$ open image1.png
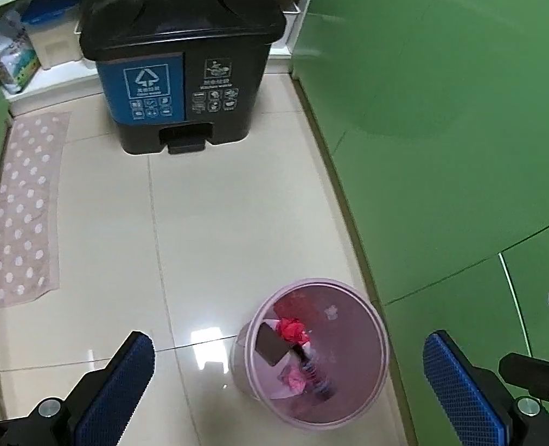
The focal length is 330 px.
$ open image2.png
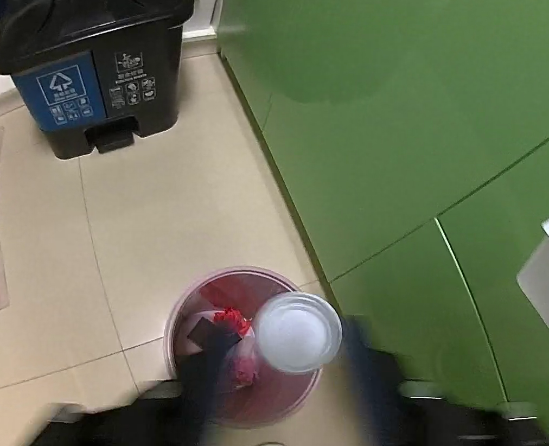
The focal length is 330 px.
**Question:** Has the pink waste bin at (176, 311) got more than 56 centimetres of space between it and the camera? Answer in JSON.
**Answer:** {"value": false}

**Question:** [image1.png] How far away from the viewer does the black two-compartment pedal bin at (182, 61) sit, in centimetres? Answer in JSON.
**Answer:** {"value_cm": 57.4}

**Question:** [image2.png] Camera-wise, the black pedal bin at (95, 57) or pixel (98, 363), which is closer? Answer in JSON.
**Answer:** {"value": "black pedal bin at (95, 57)"}

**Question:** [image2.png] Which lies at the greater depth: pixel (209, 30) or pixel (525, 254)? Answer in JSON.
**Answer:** {"value": "pixel (209, 30)"}

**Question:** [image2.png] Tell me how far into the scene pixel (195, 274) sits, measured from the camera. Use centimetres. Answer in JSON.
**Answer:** {"value_cm": 69.7}

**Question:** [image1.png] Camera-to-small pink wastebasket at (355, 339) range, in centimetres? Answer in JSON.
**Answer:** {"value_cm": 50.5}

